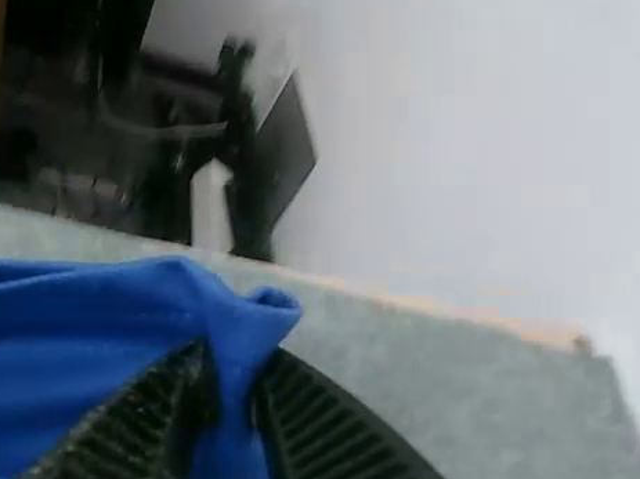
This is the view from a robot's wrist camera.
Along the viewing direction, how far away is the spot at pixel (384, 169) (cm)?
About 88.0 centimeters.

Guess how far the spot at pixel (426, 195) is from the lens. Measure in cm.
About 78.3 centimeters.

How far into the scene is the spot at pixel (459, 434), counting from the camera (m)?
About 0.416 meters.

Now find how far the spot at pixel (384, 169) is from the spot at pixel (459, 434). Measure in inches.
About 20.3 inches.

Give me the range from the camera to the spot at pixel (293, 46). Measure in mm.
About 1265 millimeters.

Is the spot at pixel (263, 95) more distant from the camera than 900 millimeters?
Yep.

